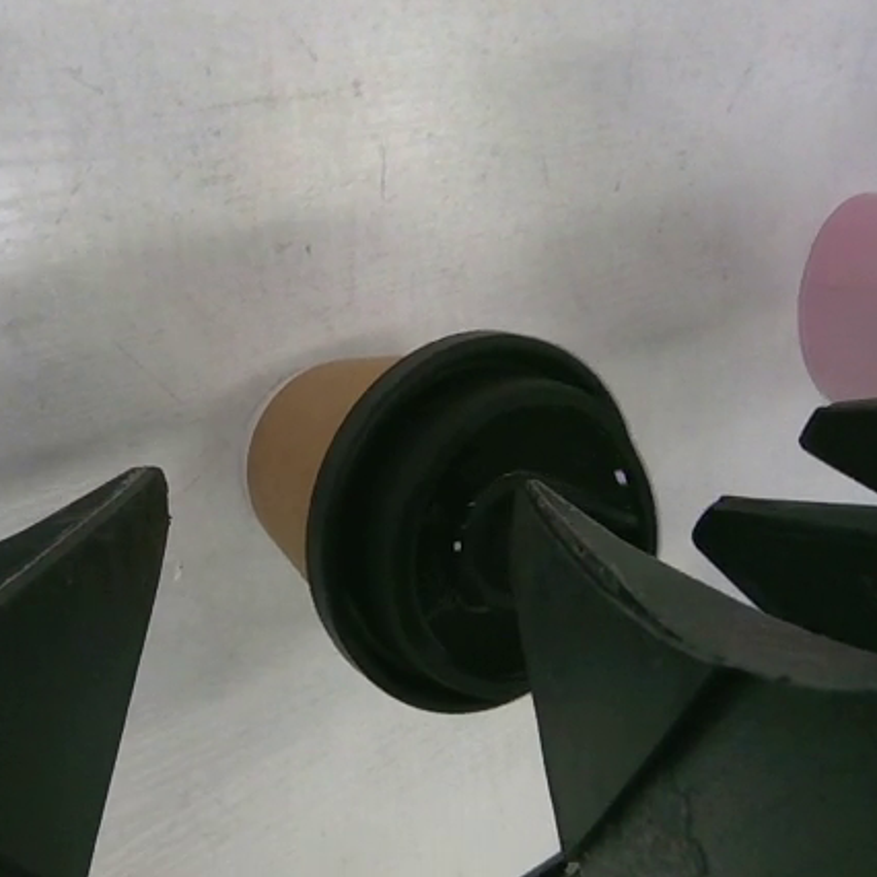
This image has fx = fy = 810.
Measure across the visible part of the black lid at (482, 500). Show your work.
Real span ~ 8.5 cm
Edge pixels: (343, 651), (596, 378)
Span in pixels = sqrt((596 - 343)**2 + (651 - 378)**2) = 372 px
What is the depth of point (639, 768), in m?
0.079
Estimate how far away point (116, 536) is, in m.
0.122
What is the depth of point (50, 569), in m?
0.098
